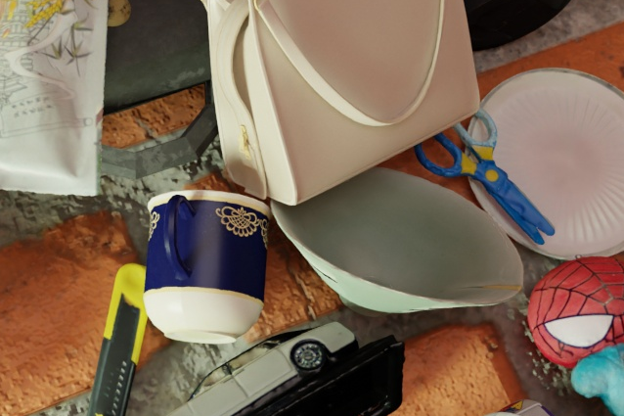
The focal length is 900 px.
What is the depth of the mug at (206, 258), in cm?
59.6
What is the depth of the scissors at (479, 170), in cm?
66.1
